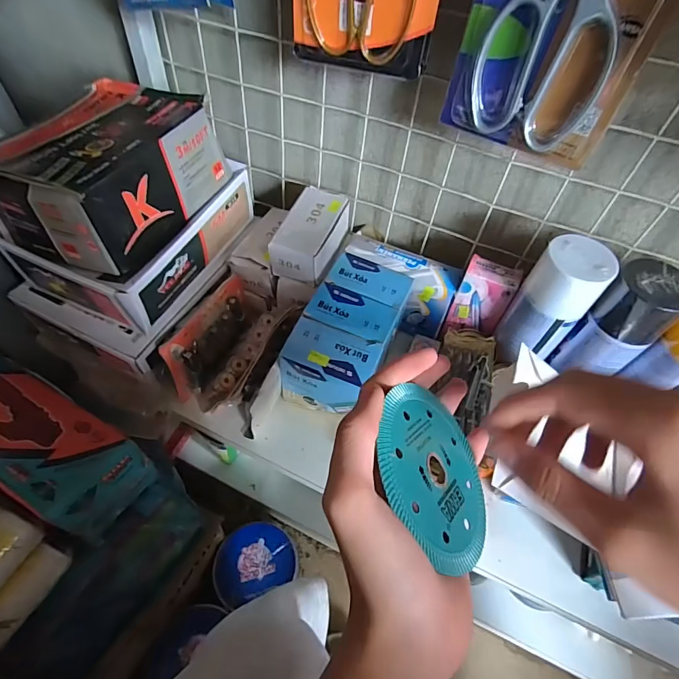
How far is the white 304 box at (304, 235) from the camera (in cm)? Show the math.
Edges: (335, 194), (284, 278)
Physical size ~ 11.7 cm
Size in the image = sqrt((335 - 284)**2 + (278 - 194)**2) = 98 px
Focal length ~ 410 px
Depth = focal length * physical size / size in the image = 410 * 11.7 / 98 = 48.9 cm
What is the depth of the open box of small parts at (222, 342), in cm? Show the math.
Edges: (261, 298), (179, 400)
Physical size ~ 15.3 cm
Size in the image = sqrt((261 - 179)**2 + (400 - 298)**2) = 131 px
Depth = focal length * physical size / size in the image = 410 * 15.3 / 131 = 47.9 cm
